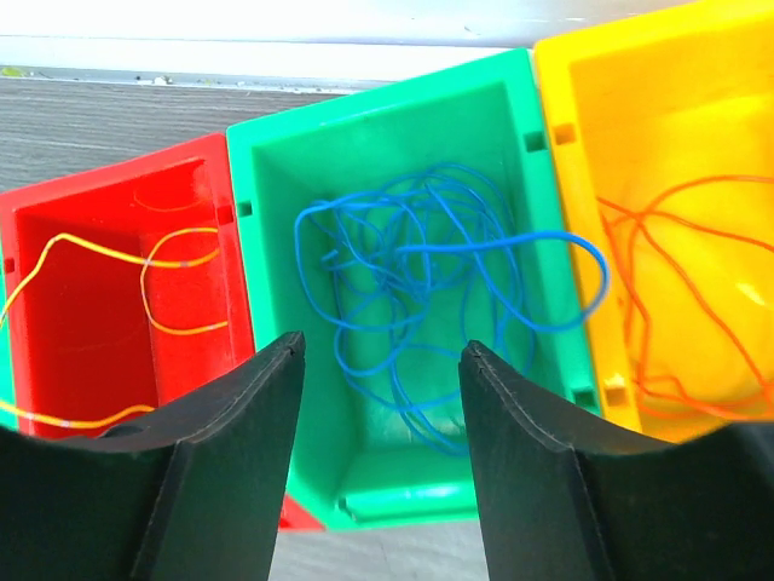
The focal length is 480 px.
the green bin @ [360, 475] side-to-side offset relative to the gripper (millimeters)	left by 10
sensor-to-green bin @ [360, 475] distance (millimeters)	220
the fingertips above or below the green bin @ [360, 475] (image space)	above
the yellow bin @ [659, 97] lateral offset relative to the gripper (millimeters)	right by 117
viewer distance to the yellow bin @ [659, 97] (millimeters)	199
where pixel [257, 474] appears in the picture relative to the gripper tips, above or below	below
